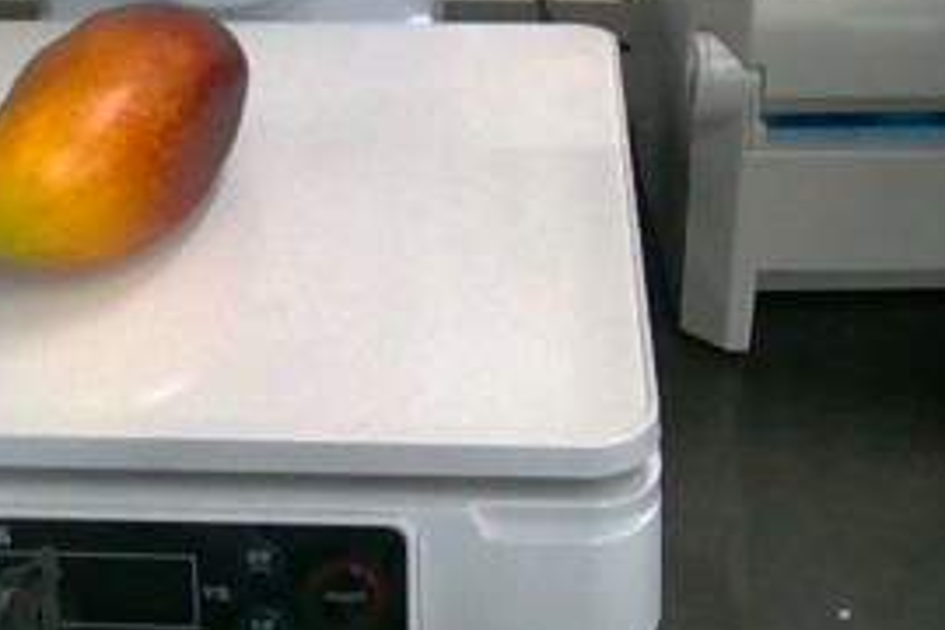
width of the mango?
6.0 cm wide.
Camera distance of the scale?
40.1 cm from the camera.
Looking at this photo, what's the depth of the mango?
Depth: 37.7 cm.
